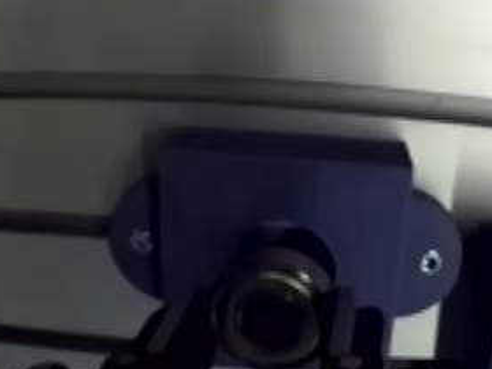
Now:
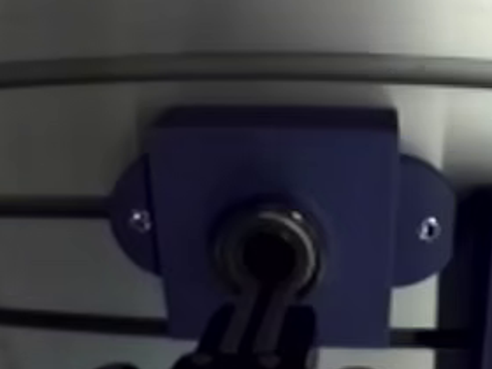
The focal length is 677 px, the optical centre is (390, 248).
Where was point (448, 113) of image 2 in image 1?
[459, 150]
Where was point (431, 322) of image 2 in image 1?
[429, 351]
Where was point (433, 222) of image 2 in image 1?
[434, 255]
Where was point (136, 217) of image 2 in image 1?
[137, 238]
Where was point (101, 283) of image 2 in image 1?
[97, 303]
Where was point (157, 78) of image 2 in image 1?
[168, 99]
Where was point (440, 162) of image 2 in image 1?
[449, 198]
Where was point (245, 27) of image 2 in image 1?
[262, 54]
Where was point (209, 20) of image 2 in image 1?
[227, 45]
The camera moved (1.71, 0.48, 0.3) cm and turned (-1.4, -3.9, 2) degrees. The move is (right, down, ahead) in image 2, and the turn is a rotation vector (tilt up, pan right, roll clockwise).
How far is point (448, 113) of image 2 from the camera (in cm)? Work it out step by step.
Match in image 1: (459, 150)
Lens distortion: small
Without the rotation = (459, 150) rotated by (1.4, 3.9, -2) degrees = (503, 129)
Parallax in x = 503 - 448 = 55 px
Pixels from centre = 503 - 390 = 113 px
Depth = (focal length * move right - pixels from centre * move ahead) / parallax = (677 * 1.71 - 113 * 0.3) / 55 = (1157.67 - 33.9) / 55 = 1123.77 / 55 = 20.4 cm
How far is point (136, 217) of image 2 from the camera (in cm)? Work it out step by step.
Match in image 1: (137, 238)
Lens distortion: too large to triangulate
Depth by eye ≈ 21.6 cm
